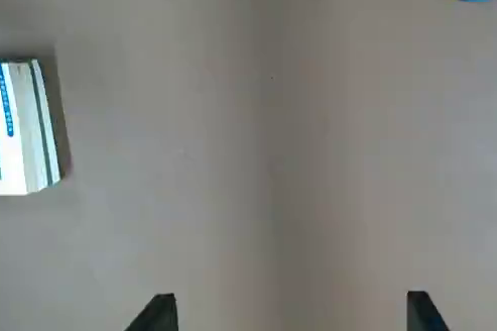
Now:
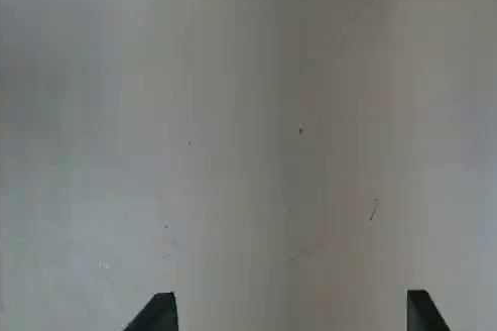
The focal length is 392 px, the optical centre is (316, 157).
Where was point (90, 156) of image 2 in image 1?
[129, 102]
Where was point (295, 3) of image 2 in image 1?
out of view
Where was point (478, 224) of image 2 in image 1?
[394, 133]
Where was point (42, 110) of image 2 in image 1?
[92, 72]
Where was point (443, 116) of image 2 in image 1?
[367, 61]
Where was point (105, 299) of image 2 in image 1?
[150, 198]
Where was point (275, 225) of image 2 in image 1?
[259, 141]
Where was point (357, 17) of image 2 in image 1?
out of view
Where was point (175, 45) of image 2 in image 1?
[181, 21]
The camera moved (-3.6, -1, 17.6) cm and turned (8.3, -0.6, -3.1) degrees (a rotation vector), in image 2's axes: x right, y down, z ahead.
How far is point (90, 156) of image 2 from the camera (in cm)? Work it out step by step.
Same point in image 1: (129, 102)
Lens distortion: small
With the camera's turn undone = (129, 102) rotated by (-8.3, 0.6, 3.1) degrees = (138, 150)
Parallax in x = 138 − 90 = 48 px
Pixels from centre = 138 − 316 = -178 px
Depth = (focal length × move right − pixels from centre × move ahead) / parallax = (392 × (-3.6) − (-178) × 17.6) / 48 = (-1411.2 − (-3132.8)) / 48 = 1721.6 / 48 = 35.9 cm
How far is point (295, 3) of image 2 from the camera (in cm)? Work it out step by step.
Same point in image 1: out of view, so can't triangulate
Depth ≈ 34.5 cm
